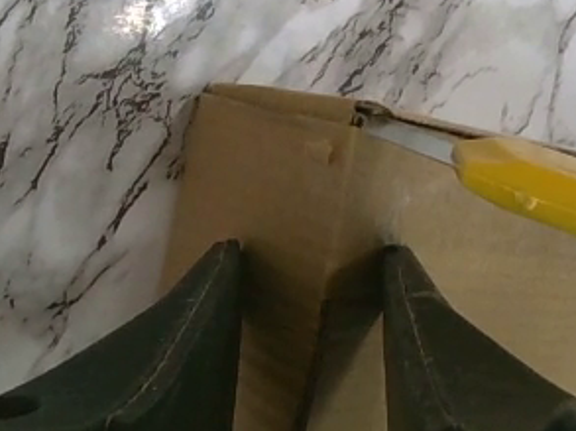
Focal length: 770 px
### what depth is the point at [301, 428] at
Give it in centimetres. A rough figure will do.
Its depth is about 14 cm.

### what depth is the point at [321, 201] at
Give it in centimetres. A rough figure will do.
Its depth is about 14 cm.

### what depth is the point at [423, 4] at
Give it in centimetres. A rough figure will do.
Its depth is about 20 cm.

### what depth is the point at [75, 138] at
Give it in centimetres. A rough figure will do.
Its depth is about 16 cm.

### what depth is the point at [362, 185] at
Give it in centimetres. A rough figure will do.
Its depth is about 14 cm.

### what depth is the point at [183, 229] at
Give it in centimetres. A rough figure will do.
Its depth is about 17 cm.

